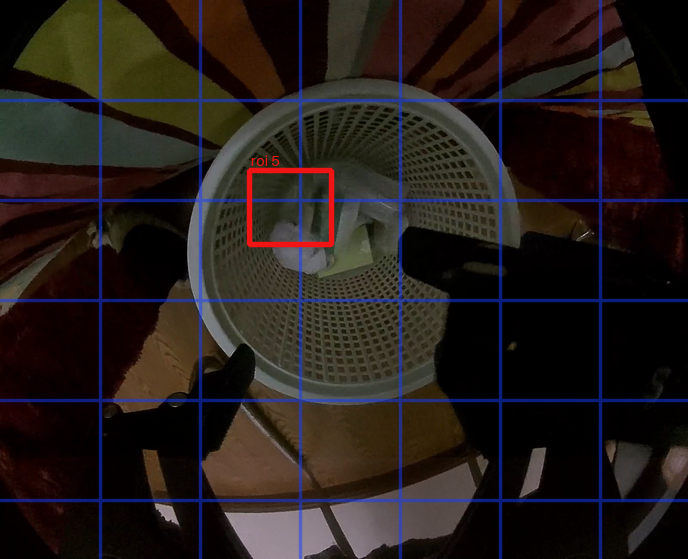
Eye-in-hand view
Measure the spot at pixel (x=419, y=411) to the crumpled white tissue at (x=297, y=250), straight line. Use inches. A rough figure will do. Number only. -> 21
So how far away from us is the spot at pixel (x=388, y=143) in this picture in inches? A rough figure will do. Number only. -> 9
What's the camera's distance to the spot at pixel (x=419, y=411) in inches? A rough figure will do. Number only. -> 23
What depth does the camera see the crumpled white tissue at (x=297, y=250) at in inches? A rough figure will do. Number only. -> 12
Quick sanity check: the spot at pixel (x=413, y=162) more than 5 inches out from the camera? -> Yes
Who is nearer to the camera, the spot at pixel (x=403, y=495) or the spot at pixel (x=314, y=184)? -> spot at pixel (x=314, y=184)
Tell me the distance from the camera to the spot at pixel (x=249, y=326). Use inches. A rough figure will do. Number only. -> 8
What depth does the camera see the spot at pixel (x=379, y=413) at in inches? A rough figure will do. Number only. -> 22
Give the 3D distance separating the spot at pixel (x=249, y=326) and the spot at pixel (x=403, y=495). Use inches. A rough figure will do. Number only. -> 31
